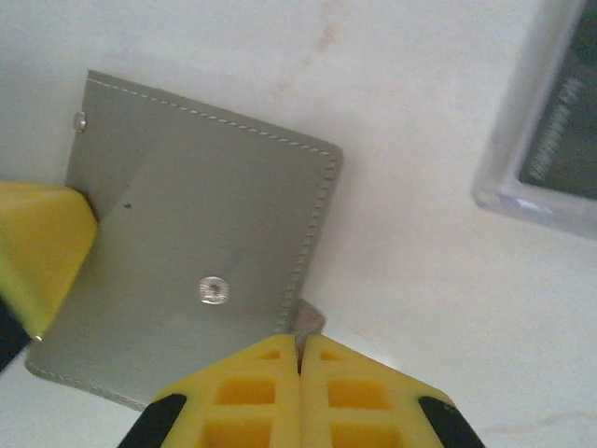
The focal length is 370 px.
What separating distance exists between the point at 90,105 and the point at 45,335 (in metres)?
0.08

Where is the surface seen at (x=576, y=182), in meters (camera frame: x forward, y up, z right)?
(0.100, 0.011, 0.077)

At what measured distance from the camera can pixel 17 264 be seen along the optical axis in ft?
0.29

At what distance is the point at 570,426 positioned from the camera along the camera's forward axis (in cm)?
13.4

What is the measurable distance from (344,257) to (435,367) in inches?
2.10

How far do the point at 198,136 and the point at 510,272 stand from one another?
0.11m

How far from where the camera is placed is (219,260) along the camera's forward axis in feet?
0.38

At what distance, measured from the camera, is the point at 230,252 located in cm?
11.5

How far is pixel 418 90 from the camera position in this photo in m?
0.11

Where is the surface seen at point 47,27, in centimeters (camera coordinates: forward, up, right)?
(11.5, 6.2, -7.9)

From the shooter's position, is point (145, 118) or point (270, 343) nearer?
point (270, 343)

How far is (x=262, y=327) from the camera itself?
0.391 feet

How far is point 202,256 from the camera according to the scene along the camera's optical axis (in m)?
0.12

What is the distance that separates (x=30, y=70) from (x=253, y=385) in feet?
0.40

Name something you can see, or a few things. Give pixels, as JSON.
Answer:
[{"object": "clear case", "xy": [550, 122]}]

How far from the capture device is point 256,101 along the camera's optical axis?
11.7 centimetres

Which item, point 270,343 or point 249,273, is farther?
point 249,273
